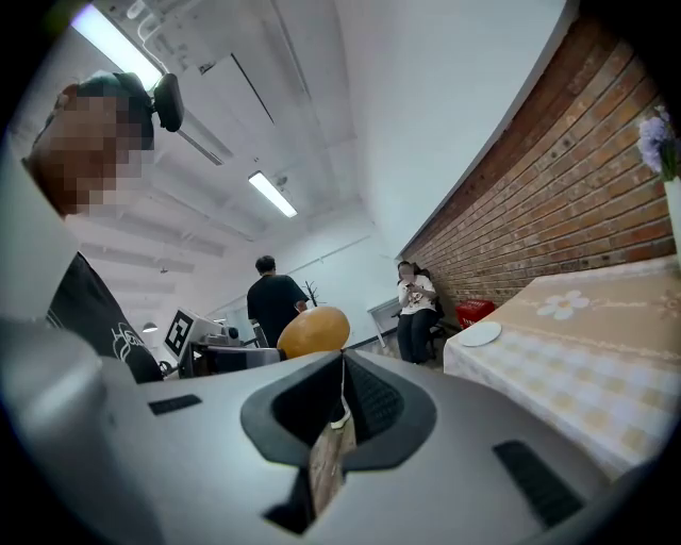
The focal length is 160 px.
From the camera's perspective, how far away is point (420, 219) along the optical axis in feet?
4.97

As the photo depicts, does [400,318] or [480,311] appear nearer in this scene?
[480,311]

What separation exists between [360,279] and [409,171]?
93.64 inches

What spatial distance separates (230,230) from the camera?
3.13 metres

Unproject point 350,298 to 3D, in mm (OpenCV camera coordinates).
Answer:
(160, 556, 3355)

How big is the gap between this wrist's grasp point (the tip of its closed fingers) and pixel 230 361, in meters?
0.12

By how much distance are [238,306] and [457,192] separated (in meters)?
4.92

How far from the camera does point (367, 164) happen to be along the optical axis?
2.14 meters

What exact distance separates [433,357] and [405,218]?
1724 millimetres

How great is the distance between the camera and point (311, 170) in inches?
97.24

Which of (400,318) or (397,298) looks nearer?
(400,318)

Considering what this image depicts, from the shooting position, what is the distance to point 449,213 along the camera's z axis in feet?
3.99

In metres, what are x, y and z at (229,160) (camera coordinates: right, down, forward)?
(-1.232, -1.216, 1.310)

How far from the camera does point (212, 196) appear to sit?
215.4cm

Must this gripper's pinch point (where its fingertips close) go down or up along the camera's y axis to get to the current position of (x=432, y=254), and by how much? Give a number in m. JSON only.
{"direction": "up", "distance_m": 0.275}

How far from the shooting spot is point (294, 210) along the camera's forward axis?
2.75 metres

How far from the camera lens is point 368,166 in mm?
2136

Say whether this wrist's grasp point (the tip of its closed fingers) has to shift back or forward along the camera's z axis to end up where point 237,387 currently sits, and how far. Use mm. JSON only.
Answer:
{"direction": "back", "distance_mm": 59}

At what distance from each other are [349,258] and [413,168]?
241.9 centimetres

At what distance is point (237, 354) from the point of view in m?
0.14

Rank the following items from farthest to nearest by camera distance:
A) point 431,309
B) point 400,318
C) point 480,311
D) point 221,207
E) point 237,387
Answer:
1. point 221,207
2. point 400,318
3. point 431,309
4. point 480,311
5. point 237,387

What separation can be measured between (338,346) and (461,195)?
137.9 centimetres

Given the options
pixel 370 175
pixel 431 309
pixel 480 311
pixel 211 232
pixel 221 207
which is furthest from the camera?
pixel 211 232

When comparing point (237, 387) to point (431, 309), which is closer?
point (237, 387)

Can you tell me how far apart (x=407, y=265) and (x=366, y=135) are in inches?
69.18

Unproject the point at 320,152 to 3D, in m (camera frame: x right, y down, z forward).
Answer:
(-0.346, -1.866, 2.151)

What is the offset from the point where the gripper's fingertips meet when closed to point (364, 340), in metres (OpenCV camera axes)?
(0.455, 1.368, 3.091)
